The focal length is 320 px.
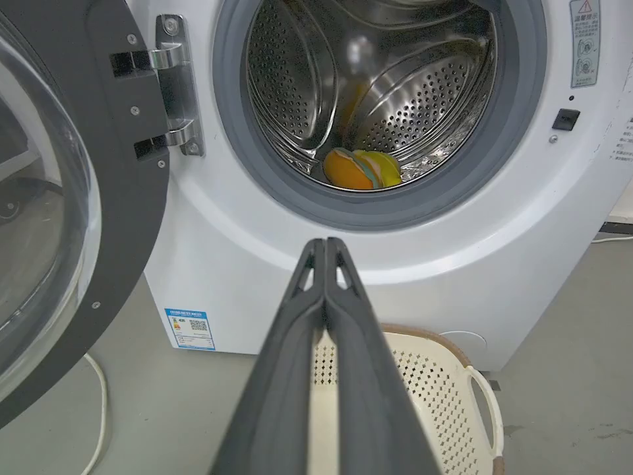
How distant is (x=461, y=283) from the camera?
1.469 feet

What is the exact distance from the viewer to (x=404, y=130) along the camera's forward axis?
0.719 meters

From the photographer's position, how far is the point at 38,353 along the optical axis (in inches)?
8.77

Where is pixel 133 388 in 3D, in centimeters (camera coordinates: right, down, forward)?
(-31.9, 26.2, 57.4)

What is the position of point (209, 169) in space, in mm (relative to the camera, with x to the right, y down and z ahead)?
(-131, -83, 396)

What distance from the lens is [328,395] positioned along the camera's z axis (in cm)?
55.7

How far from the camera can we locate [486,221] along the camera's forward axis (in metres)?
0.405

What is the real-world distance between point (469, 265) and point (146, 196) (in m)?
0.398

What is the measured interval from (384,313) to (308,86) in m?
0.493

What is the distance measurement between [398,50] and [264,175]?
437 mm

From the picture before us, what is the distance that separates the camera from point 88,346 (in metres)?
0.337

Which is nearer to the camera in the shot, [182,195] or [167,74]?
[167,74]

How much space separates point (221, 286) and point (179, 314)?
0.108m

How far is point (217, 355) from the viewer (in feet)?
2.051

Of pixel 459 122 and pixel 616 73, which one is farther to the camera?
pixel 459 122

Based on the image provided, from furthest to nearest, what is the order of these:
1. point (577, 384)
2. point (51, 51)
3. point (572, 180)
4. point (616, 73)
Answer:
point (577, 384), point (572, 180), point (616, 73), point (51, 51)

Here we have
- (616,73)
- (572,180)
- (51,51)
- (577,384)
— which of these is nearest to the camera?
(51,51)

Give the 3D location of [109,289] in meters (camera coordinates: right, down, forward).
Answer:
(-0.210, 0.052, 0.334)

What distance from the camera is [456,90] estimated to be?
26.10 inches

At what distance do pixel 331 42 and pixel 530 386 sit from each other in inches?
30.35

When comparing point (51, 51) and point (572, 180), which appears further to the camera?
point (572, 180)

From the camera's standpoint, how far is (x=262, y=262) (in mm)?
456

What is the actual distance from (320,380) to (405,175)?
0.446m
